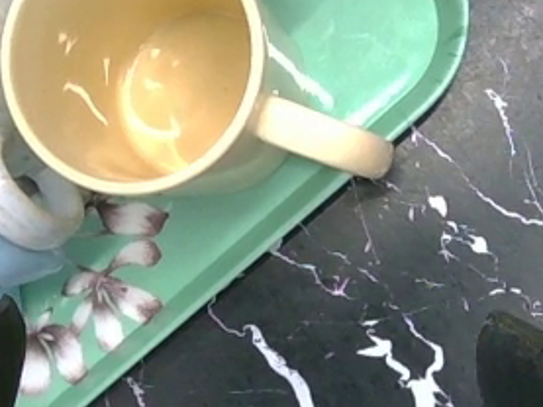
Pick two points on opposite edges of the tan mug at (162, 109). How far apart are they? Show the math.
True size: about 7.3 cm
Opposite edges: (77, 183), (268, 18)
Apparent size = sqrt((268 - 77)^2 + (183 - 18)^2) = 252 px
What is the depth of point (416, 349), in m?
0.305
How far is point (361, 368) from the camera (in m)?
0.309
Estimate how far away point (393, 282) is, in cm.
30.6
